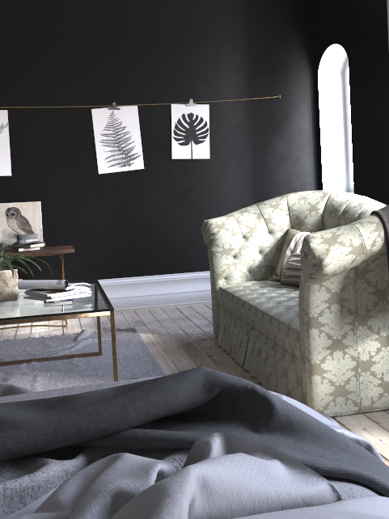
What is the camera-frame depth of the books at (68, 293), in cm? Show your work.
Edge pixels: (24, 293), (92, 291)
Real span across the view ≈ 39.1 cm
Apparent span = √((92 - 24)² + (293 - 291)²) = 68 px
Focal length ≈ 720 px
Depth = focal length × real span / apparent span = 720 × 39.1 / 68 = 414.0 cm
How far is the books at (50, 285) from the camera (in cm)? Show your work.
Edge pixels: (18, 284), (90, 285)
Real span across the view ≈ 42.9 cm
Apparent span = √((90 - 18)² + (285 - 284)²) = 72 px
Depth = focal length × real span / apparent span = 720 × 42.9 / 72 = 429.0 cm
